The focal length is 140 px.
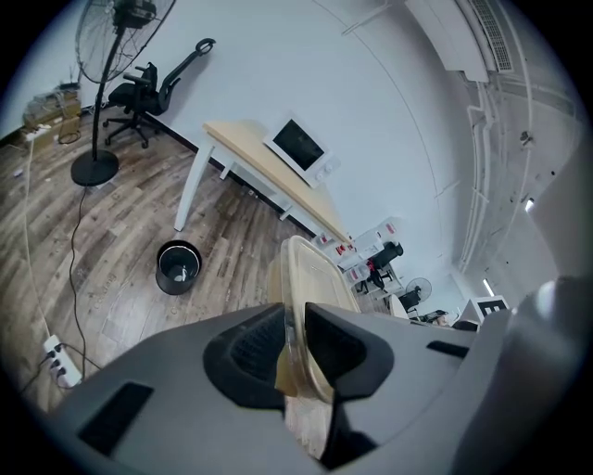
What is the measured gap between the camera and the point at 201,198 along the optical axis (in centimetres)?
125.4

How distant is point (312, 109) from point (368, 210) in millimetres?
1675

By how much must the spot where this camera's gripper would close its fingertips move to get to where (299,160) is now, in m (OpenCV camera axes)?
(0.004, -0.556, 0.754)

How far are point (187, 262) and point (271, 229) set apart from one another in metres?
1.157

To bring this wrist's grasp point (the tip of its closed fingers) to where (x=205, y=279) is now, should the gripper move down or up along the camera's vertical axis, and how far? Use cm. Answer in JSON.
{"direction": "down", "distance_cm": 25.9}

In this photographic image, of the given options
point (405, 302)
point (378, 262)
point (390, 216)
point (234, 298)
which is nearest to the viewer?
point (234, 298)

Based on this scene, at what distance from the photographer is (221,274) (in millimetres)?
1024

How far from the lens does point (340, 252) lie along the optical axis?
168.6cm

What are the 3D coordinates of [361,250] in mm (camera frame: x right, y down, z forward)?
(1162, 260, 2446)

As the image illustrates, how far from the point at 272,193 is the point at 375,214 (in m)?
1.746

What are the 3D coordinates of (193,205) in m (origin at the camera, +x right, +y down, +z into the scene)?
(-0.977, -0.291, 1.137)

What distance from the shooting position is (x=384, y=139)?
1.474m

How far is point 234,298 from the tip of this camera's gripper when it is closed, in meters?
1.094

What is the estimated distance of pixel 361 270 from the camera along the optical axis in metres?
2.517

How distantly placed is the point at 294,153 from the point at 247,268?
1.015 metres

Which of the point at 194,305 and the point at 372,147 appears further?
the point at 372,147

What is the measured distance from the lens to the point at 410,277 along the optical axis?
12.416 ft

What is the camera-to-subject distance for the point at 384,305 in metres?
3.677

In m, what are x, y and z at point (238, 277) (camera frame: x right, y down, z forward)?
(-0.497, 0.346, 1.117)

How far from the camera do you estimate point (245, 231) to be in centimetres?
146.8

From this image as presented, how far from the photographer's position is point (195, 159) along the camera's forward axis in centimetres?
57.1

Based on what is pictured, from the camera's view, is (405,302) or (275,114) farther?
(405,302)

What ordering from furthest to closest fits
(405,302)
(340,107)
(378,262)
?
(405,302), (378,262), (340,107)

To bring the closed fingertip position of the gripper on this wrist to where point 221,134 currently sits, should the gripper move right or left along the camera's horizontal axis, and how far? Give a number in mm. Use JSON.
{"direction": "left", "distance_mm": 328}

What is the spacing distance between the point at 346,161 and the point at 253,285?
182.6 centimetres

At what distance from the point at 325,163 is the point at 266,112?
1157mm

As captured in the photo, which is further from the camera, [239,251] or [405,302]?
[405,302]
